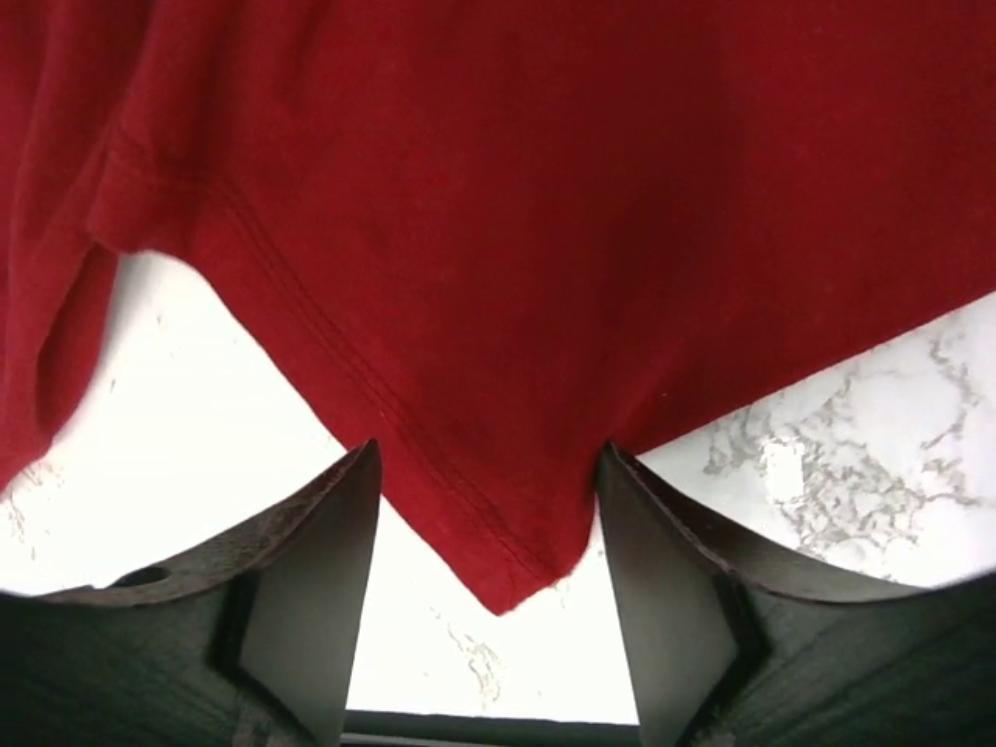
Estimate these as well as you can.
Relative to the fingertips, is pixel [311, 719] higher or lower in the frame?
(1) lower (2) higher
1

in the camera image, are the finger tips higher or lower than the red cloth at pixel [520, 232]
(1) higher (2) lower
2

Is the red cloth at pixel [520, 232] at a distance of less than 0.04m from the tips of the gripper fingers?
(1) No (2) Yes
1

